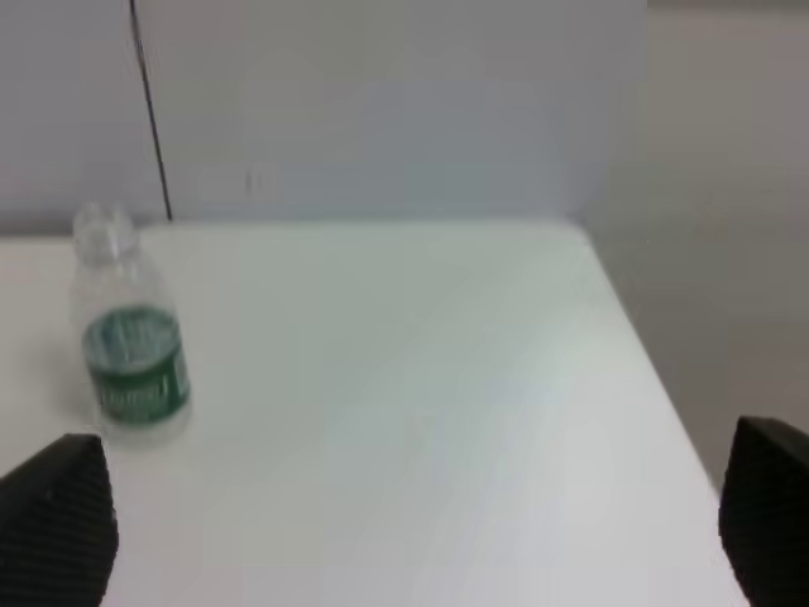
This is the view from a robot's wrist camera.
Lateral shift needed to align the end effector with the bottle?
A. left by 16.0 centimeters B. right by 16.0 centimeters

A

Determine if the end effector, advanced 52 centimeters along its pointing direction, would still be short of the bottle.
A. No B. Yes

A

